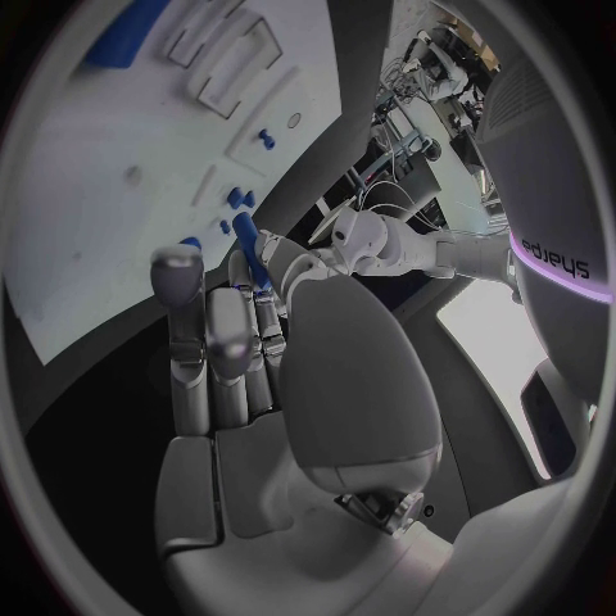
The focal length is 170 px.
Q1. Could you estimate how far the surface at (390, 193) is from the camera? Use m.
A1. 1.223 m

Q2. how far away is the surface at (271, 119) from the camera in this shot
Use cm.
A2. 15.5 cm

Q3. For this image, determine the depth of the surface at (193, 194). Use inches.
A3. 6.5 in

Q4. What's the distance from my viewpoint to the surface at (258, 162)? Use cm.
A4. 21.0 cm

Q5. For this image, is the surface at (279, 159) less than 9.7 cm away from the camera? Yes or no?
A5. no

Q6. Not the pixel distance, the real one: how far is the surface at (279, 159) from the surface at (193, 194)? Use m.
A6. 0.148 m

